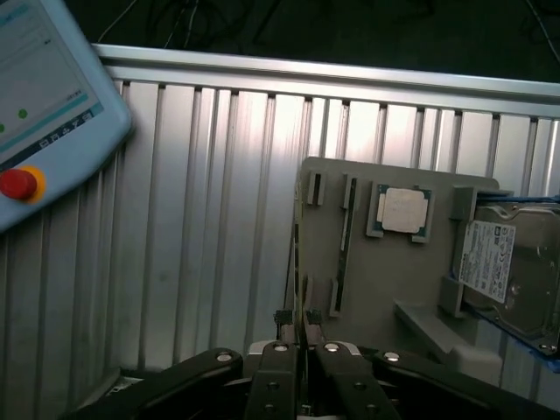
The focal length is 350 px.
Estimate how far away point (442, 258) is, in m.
0.360
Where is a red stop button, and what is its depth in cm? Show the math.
Pixel: (18, 183)
Endpoints: (18, 169), (18, 199)
Span in pixels = 199 - 169 = 30 px
Actual span ≈ 2.8 cm
Distance = focal length · actual span / span in pixels = 350 · 2.8 / 30 = 32.7 cm
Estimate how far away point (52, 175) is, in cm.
34.0
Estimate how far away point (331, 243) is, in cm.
36.3
